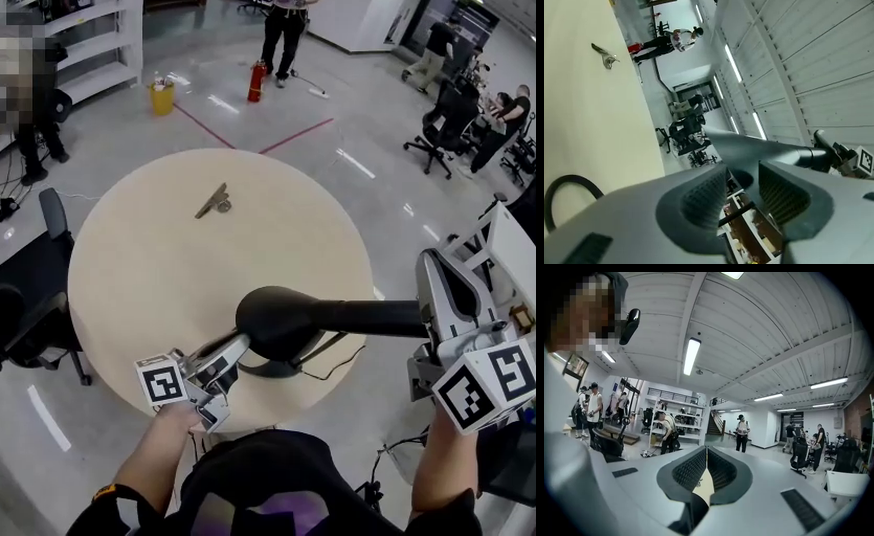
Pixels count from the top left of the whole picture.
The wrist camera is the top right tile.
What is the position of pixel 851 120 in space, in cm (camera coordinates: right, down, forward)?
(203.9, -2.2, 103.0)

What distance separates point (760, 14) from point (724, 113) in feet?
13.567

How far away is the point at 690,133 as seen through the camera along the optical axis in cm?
299.8

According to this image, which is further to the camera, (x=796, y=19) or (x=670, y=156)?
(x=670, y=156)

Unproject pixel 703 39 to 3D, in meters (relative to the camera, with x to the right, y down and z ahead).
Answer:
(-0.431, -3.778, 4.314)

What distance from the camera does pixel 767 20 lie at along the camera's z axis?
1633mm

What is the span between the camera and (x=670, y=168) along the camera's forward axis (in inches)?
122.10

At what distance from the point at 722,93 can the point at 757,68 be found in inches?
92.74

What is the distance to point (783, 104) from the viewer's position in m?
2.428

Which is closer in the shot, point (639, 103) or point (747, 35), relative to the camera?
point (639, 103)

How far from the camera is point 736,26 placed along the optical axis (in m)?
2.714

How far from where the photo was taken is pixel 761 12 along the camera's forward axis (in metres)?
1.608

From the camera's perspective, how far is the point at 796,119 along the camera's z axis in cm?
201.2

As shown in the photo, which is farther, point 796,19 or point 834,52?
point 796,19

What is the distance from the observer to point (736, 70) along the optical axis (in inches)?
122.32

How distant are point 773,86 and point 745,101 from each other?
155.2 centimetres

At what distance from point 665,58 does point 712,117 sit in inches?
126.47
